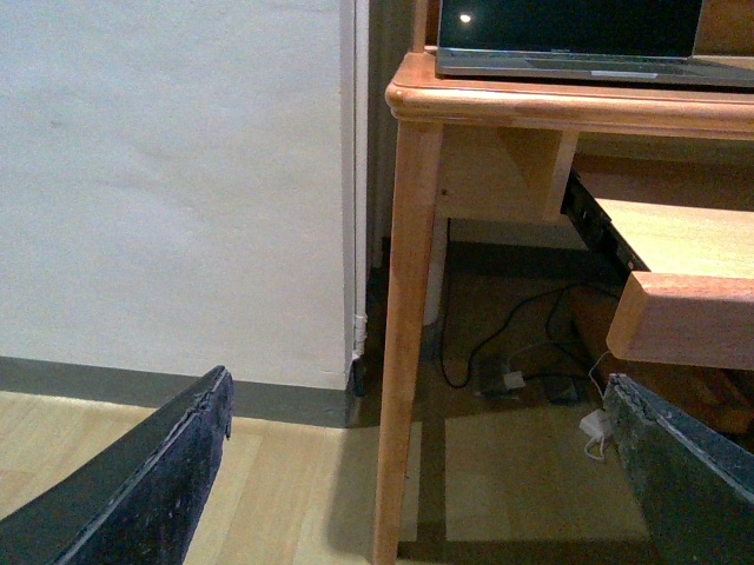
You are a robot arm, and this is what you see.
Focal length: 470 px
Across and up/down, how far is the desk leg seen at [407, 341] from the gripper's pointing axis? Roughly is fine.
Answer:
right by 25 mm, then down by 234 mm
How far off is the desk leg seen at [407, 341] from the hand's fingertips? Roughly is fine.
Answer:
408 mm
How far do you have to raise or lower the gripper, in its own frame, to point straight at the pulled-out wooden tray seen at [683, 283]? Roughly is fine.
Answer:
down by 46 mm
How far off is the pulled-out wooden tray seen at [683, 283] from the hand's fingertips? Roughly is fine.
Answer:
200 mm
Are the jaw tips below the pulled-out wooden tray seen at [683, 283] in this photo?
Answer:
yes
